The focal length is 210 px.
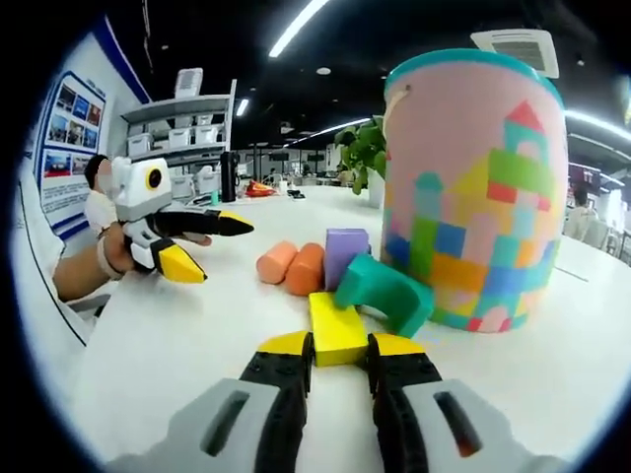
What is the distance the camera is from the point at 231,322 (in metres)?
0.134

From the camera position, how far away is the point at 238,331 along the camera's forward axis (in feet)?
0.413

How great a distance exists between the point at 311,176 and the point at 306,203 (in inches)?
234.82

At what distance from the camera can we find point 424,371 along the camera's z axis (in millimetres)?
63

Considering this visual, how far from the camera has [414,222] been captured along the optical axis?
0.460ft

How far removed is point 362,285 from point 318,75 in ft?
12.527

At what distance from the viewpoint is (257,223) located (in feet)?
1.412

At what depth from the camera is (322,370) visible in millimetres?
102

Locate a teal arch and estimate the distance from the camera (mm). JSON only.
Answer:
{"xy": [385, 292], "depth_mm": 128}

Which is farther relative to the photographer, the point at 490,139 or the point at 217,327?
the point at 217,327

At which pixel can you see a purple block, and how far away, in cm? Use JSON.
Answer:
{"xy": [342, 256], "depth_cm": 15.0}

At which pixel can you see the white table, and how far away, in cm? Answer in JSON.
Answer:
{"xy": [177, 335], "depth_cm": 10.9}

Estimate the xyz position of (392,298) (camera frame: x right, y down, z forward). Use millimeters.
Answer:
(39, 37, 127)

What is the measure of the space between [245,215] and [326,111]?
4923 millimetres

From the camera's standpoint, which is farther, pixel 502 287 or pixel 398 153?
pixel 398 153

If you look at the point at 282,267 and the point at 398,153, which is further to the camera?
the point at 282,267

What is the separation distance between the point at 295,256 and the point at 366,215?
0.347m

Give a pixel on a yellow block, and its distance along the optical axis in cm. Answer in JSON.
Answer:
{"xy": [338, 330], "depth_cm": 11.6}

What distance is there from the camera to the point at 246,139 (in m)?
2.105

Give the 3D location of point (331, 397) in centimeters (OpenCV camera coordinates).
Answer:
(-0.1, 7.9, 8.3)

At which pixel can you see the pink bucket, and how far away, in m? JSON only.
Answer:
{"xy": [471, 187], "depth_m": 0.100}

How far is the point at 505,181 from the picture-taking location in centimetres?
8.6
